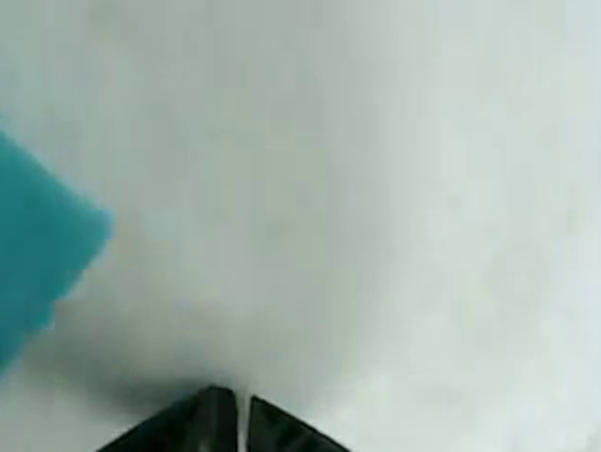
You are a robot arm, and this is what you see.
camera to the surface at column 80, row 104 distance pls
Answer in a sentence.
The camera sees the surface at column 80, row 104 at a depth of 114 millimetres.
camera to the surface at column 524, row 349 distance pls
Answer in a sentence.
The camera sees the surface at column 524, row 349 at a depth of 128 millimetres.
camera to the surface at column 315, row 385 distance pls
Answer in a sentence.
The camera sees the surface at column 315, row 385 at a depth of 125 millimetres.
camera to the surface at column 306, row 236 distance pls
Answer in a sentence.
The camera sees the surface at column 306, row 236 at a depth of 121 millimetres.
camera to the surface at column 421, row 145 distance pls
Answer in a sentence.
The camera sees the surface at column 421, row 145 at a depth of 120 millimetres.
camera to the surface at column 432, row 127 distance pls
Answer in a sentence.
The camera sees the surface at column 432, row 127 at a depth of 120 millimetres.
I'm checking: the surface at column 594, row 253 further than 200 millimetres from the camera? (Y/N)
N
